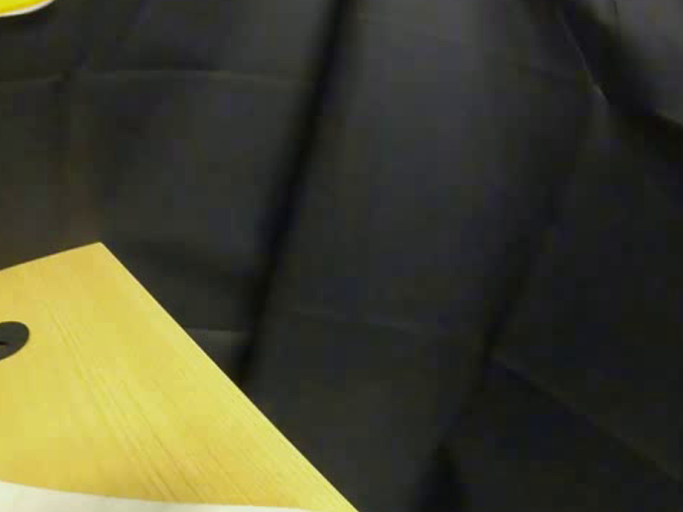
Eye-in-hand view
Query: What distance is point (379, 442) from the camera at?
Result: Looks like 58.5 centimetres.
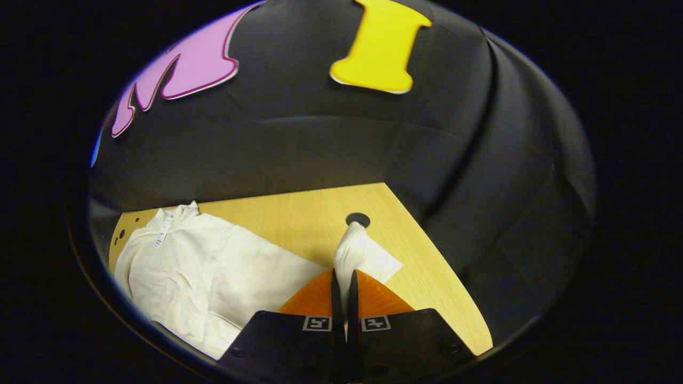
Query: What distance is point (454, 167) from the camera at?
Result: Looks like 44.7 centimetres.
